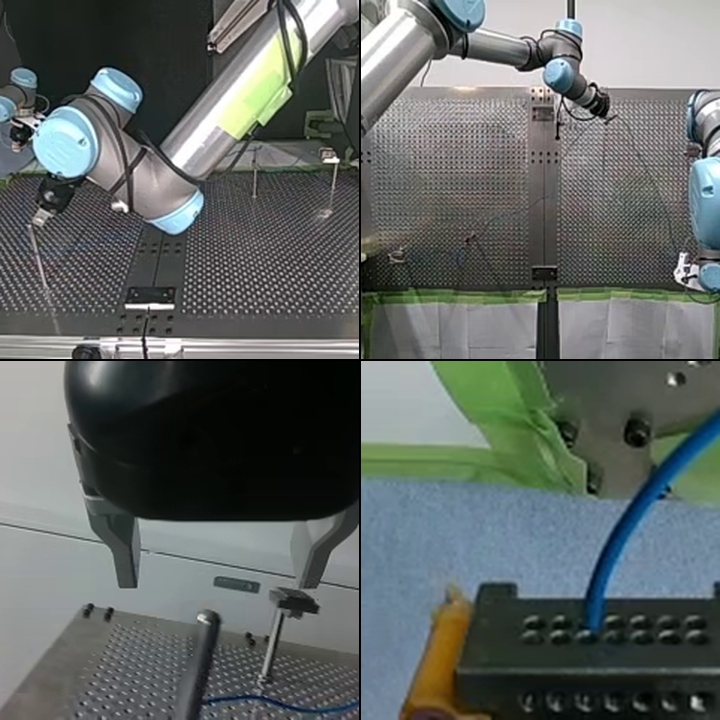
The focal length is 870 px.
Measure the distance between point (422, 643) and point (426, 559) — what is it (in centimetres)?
6.5

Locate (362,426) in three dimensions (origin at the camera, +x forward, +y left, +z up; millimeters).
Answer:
(391, 79, 51)

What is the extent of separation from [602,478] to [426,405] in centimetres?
7.9

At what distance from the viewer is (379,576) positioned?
18.78 inches

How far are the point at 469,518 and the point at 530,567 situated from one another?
41 millimetres

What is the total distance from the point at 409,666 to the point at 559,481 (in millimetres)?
197

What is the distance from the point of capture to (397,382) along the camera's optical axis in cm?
35.5

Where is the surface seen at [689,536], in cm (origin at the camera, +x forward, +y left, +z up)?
(40.6, -7.0, 0.2)

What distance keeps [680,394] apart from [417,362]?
0.344 feet

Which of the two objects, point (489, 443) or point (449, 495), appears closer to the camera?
point (489, 443)

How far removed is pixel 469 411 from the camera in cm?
35.3

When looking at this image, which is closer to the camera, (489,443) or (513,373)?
(513,373)

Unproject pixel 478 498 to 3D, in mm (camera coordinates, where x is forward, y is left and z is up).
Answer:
(423, 30, 20)

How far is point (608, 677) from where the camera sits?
0.395 feet

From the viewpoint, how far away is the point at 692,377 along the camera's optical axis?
0.30m

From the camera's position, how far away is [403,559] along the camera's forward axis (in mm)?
465

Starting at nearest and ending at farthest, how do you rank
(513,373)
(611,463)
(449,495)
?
(513,373)
(611,463)
(449,495)

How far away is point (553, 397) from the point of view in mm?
327

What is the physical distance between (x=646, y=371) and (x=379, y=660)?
28.7 centimetres

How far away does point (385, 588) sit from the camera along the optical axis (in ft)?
1.58

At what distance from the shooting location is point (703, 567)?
1.382 ft

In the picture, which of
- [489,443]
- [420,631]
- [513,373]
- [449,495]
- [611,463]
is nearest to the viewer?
[513,373]

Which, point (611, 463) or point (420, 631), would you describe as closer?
point (611, 463)
